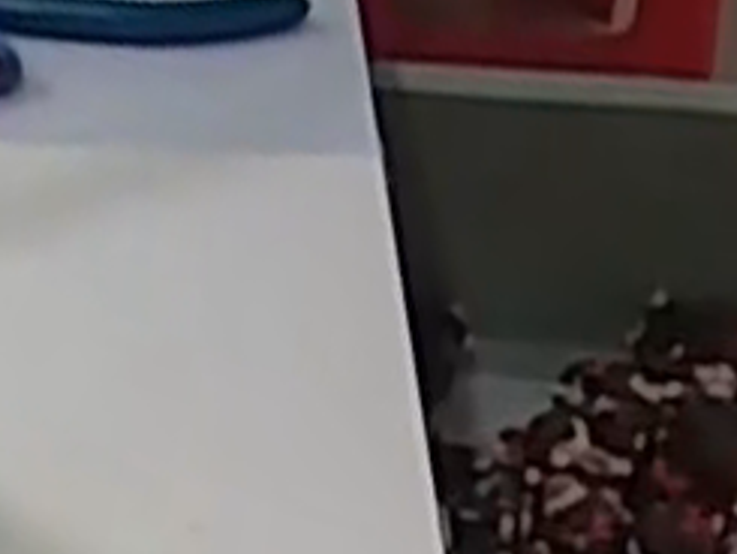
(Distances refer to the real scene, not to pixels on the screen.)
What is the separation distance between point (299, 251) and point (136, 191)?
0.044m

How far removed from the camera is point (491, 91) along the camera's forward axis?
0.836 meters

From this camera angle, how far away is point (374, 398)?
16.45 inches

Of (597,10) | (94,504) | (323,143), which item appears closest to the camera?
(94,504)

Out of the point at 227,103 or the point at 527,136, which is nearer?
the point at 227,103

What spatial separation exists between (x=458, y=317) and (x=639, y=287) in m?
0.071

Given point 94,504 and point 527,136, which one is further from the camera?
point 527,136

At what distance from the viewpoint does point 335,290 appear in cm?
44.2

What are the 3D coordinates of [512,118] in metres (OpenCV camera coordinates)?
(0.053, -0.059, 0.835)

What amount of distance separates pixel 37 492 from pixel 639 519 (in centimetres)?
38.3

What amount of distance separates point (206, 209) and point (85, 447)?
0.248ft

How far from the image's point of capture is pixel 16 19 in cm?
51.4

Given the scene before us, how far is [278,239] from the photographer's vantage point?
453 millimetres

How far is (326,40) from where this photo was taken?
527 millimetres

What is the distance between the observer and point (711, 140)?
2.753 feet

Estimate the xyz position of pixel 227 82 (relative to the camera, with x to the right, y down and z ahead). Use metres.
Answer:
(-0.032, -0.044, 0.507)

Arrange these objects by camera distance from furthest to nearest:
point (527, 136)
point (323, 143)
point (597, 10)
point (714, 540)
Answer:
point (597, 10) → point (527, 136) → point (714, 540) → point (323, 143)

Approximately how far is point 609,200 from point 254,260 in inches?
16.81

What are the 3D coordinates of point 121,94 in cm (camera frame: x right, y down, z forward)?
(-5.5, -4.1, 49.8)

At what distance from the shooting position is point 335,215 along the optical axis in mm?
459

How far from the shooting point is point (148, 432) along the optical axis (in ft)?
1.347

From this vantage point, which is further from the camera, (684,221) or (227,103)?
(684,221)

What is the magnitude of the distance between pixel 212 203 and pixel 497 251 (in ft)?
1.363
